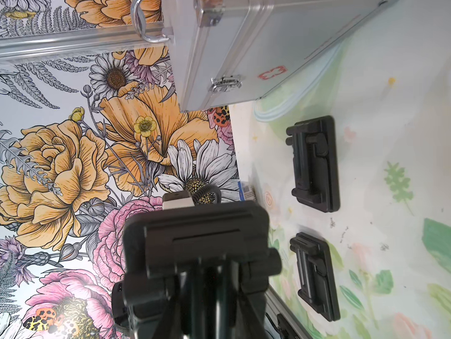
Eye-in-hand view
> L/R offset to the silver first-aid case at (245, 34) from the tips?
right 2.8 centimeters
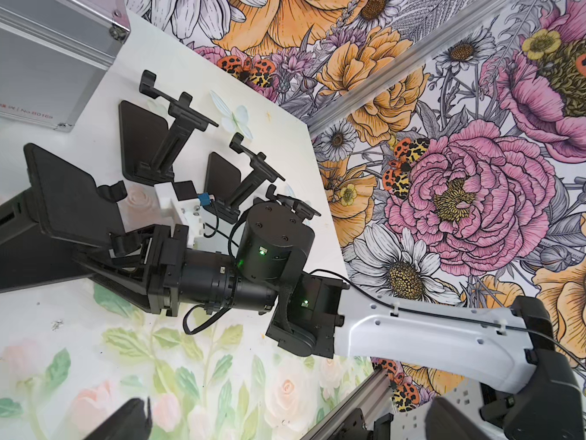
> L/R offset to the stand at (145, 161) from the tips?
left 20.3 centimeters
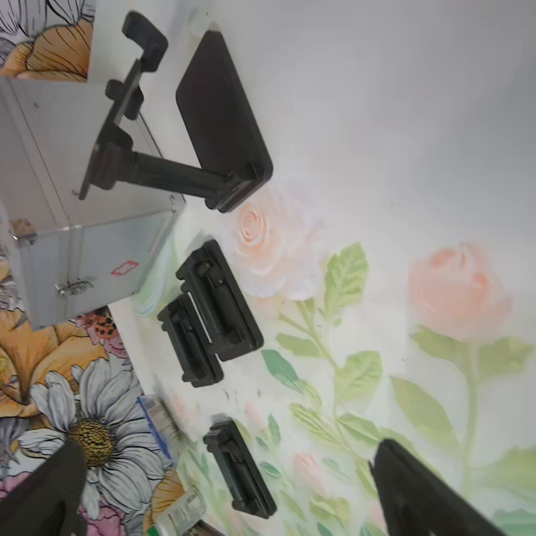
> L/R offset to the silver first-aid case at (80, 248) from the tips?
left 15.0 centimeters
